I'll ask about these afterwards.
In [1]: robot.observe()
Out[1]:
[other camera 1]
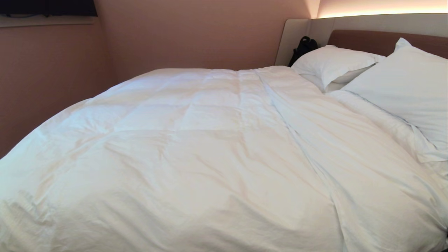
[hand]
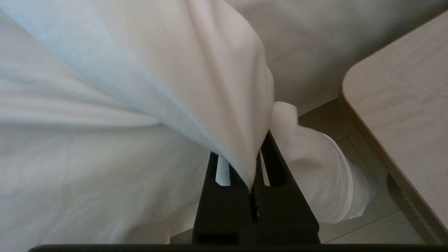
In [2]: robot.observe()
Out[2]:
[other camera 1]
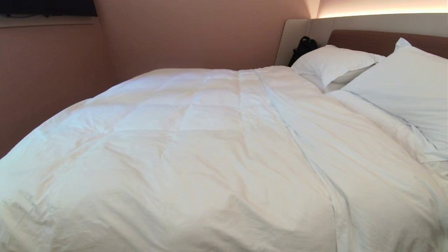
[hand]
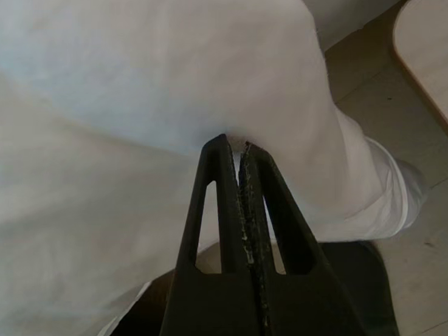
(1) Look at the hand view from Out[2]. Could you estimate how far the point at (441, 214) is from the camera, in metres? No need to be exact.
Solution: 0.68m
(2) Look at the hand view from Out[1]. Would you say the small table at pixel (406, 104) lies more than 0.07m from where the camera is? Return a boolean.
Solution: true
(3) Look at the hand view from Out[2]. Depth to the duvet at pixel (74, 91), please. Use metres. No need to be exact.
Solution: 0.12m
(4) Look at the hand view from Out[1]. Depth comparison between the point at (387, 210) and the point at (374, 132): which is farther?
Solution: the point at (387, 210)
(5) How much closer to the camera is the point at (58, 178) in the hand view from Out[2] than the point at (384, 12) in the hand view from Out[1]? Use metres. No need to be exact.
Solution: 0.04m
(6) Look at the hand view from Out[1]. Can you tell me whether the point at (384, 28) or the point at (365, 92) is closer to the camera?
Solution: the point at (365, 92)
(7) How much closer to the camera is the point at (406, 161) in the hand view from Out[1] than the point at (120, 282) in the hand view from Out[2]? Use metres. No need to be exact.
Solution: 0.06m
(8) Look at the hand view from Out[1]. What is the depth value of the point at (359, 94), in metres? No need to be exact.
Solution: 0.16m
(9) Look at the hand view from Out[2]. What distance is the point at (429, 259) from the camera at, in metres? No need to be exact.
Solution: 0.69m
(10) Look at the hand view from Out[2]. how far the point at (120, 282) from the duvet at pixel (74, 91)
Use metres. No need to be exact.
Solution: 0.11m
